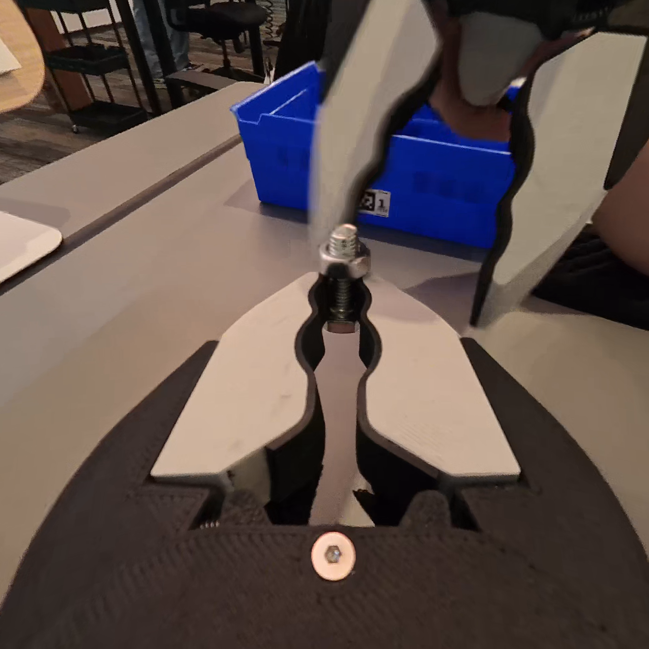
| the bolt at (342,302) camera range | 125 mm |
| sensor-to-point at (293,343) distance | 94 mm |
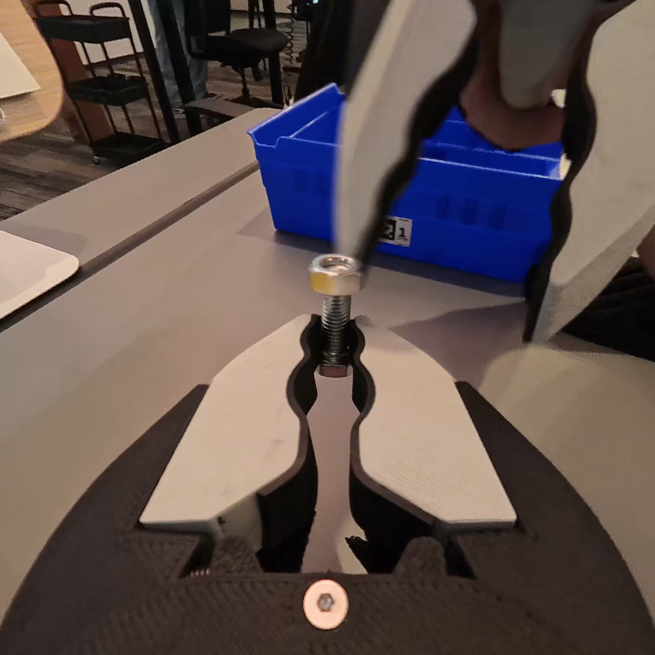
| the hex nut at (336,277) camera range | 111 mm |
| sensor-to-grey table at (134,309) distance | 333 mm |
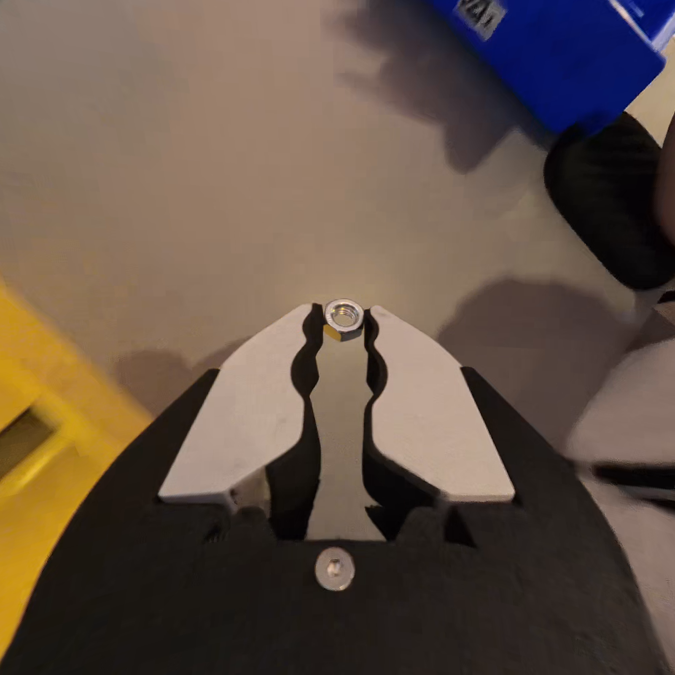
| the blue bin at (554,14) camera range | 253 mm |
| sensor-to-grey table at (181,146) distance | 269 mm |
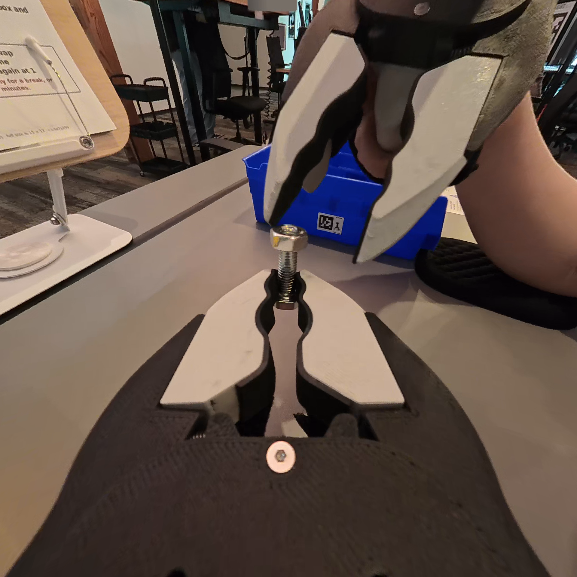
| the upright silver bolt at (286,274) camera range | 123 mm |
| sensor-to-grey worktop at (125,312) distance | 274 mm |
